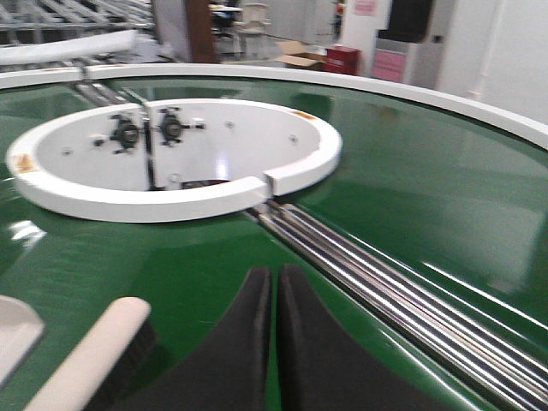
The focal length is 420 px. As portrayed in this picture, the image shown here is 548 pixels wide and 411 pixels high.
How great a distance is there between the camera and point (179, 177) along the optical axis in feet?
3.864

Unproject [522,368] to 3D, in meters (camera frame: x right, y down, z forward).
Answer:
(0.239, 0.169, 0.412)

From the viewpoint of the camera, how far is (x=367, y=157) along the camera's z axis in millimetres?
908

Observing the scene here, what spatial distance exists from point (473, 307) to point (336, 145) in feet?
1.426

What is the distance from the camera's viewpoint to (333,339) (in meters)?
0.081

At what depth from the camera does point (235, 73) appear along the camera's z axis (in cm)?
159.9

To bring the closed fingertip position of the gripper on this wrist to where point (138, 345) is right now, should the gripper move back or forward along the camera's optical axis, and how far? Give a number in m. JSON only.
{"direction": "forward", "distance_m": 0.257}

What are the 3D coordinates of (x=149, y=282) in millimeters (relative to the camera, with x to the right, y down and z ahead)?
(-148, 106, 504)

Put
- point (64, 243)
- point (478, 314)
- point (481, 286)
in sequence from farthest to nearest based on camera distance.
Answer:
point (64, 243) → point (481, 286) → point (478, 314)

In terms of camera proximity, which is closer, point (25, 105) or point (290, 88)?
point (25, 105)

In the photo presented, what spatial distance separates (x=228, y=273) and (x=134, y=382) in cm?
17.2

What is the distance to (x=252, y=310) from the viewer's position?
0.301 feet

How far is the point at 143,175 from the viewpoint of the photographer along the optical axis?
111.4cm

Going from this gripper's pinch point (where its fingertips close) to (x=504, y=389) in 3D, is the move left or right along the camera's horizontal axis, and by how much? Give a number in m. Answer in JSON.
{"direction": "right", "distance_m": 0.210}

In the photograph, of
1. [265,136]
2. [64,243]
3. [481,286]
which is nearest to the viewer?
[481,286]

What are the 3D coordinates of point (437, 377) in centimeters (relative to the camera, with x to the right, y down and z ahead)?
(15.2, 17.0, 39.7)

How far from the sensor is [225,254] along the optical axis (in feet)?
1.841

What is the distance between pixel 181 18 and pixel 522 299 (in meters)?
1.865

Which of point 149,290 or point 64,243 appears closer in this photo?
point 149,290

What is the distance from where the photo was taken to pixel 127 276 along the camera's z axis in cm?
51.2

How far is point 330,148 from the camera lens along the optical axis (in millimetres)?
824

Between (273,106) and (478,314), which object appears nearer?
(478,314)

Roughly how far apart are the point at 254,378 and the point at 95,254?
534 millimetres

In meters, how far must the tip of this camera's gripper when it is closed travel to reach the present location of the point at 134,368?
0.316

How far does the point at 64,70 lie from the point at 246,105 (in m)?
0.692

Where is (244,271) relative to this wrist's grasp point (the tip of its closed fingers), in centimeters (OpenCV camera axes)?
(-3.8, 6.7, 41.1)

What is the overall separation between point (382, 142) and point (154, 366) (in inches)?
29.76
